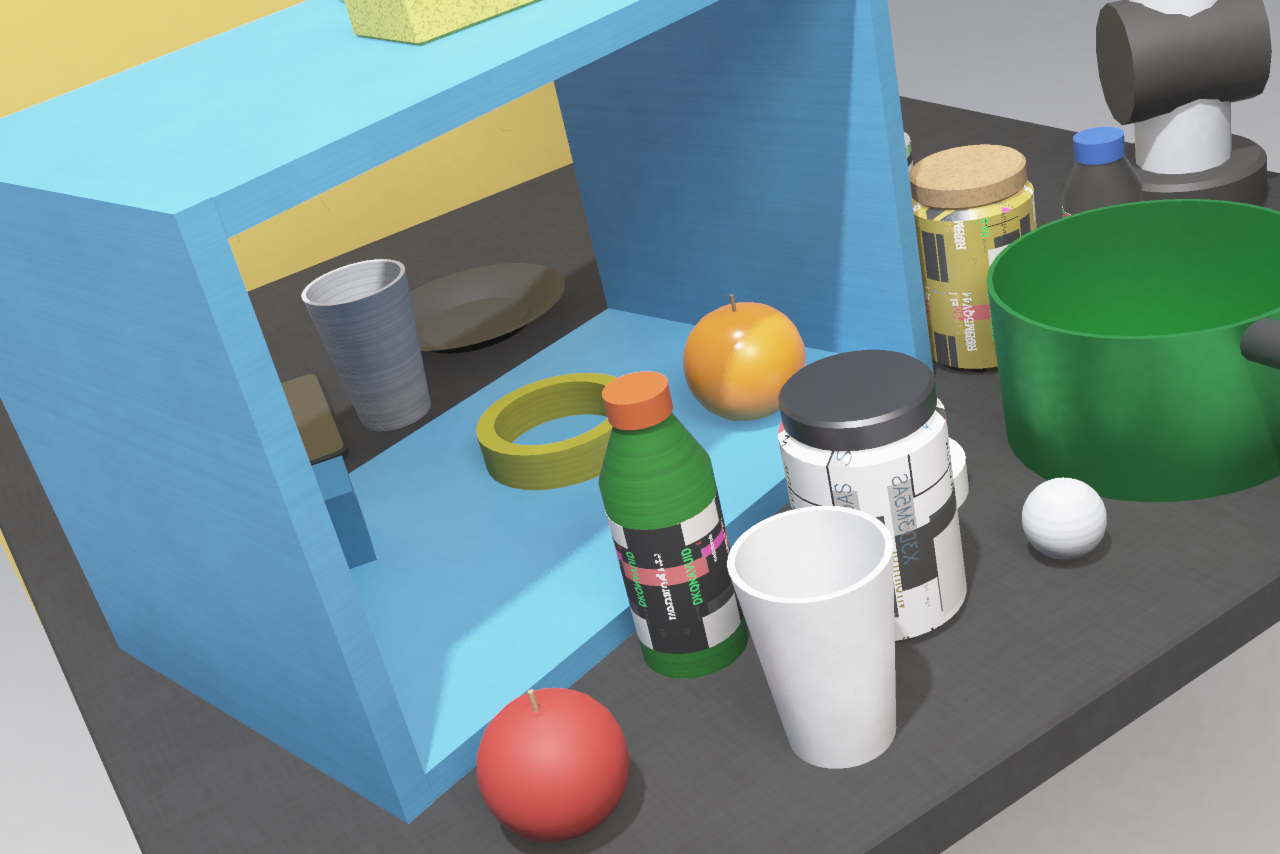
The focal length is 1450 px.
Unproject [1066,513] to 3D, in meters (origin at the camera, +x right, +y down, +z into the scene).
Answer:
(0.202, 0.041, 0.685)

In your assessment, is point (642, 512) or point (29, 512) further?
point (29, 512)

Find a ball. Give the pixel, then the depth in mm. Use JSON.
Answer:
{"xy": [1064, 518], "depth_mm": 685}

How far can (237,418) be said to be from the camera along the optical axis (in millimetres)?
552

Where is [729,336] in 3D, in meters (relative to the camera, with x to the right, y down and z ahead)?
(0.051, -0.052, 0.824)

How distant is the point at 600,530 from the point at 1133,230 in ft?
1.154

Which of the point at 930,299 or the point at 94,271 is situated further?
the point at 930,299

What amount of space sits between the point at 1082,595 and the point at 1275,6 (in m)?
3.714

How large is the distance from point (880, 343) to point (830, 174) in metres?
0.110

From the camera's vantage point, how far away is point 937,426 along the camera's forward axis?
25.20 inches

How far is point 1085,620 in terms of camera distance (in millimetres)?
666

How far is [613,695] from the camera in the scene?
0.690 metres

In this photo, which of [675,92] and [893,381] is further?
[675,92]

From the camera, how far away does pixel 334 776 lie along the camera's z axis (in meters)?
0.677

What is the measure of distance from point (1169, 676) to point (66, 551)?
670mm

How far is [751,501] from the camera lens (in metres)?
0.784

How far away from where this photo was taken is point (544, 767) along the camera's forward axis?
580 millimetres

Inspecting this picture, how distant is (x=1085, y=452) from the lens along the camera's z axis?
29.08 inches
